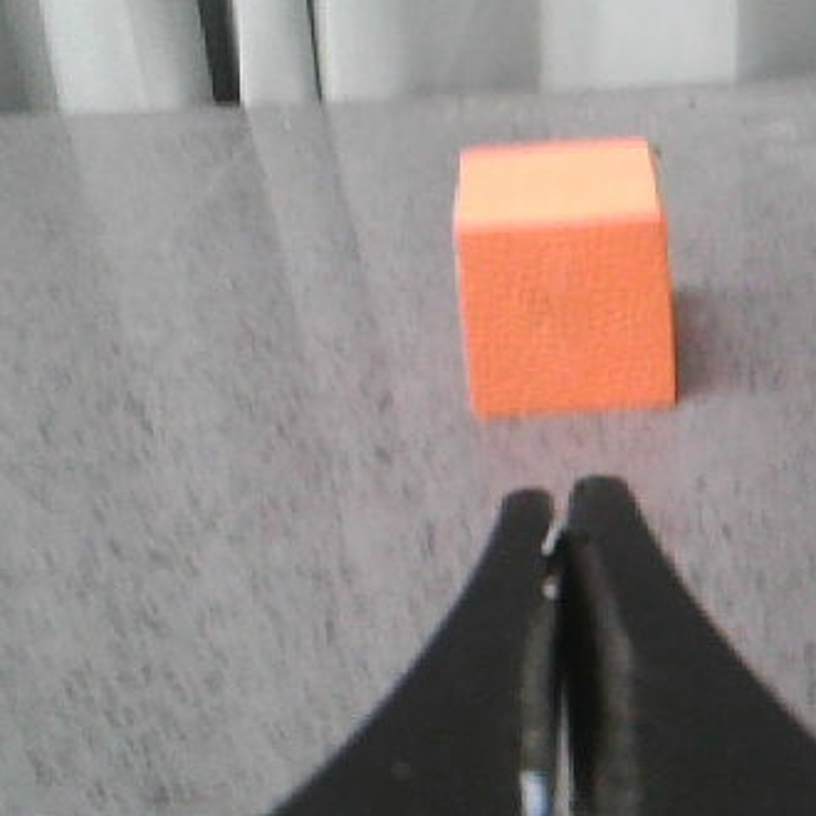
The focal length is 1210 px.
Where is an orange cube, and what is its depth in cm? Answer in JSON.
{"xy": [560, 223], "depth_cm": 32.9}
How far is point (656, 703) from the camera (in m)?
0.08
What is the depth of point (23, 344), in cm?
41.7
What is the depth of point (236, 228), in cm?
50.6
